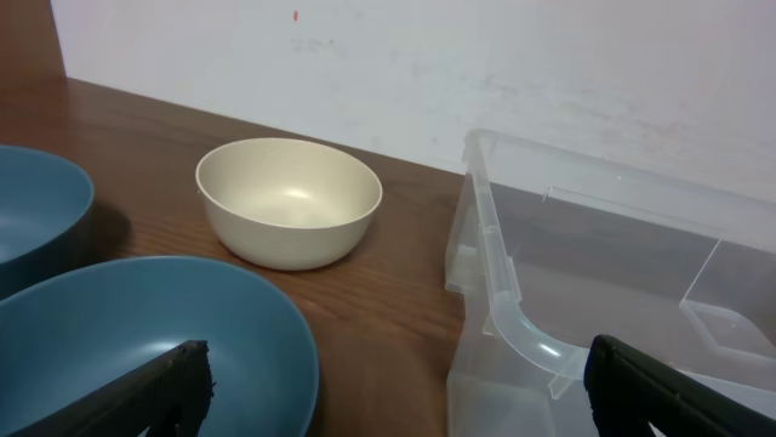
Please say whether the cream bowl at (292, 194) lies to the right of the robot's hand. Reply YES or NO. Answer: NO
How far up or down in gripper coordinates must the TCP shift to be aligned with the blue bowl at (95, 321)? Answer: down: 3.6 in
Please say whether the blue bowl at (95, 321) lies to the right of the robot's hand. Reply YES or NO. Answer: NO
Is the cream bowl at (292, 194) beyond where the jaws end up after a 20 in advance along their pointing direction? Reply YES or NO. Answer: NO
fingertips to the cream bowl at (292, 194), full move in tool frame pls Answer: left: 4.3 in, down: 3.8 in, forward: 13.2 in
